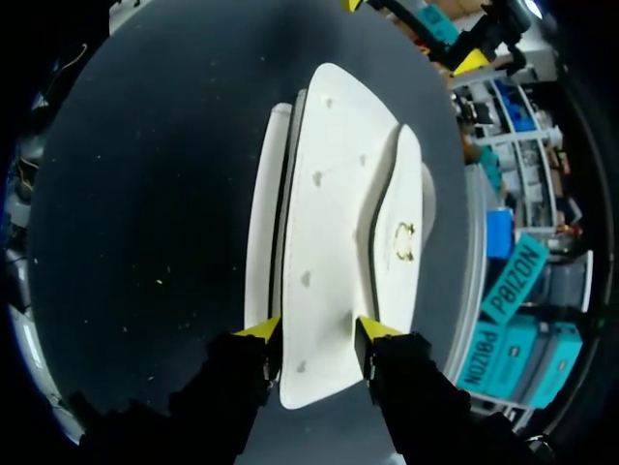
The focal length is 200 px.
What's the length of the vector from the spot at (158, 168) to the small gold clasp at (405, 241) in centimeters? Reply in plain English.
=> Somewhere around 17.7 cm.
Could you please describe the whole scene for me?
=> A white bag-like item with a gold-coloured fitting stands on a dark, speckled surface, with the yellow-tipped jaws of a gripper on either side of its near edge. To the right, beyond the surface, there are teal boxes printed with the word POIZON and shelving holding assorted items. Part of another dark device with yellow tips is visible near the top.
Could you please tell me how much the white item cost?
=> I'm sorry, but the price can't be told from this photo.
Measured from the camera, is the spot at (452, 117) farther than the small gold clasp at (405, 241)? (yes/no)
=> yes
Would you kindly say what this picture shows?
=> It shows a gripper with yellow tips at a white bag-like item on a dark surface, with teal boxes and shelves in the background.
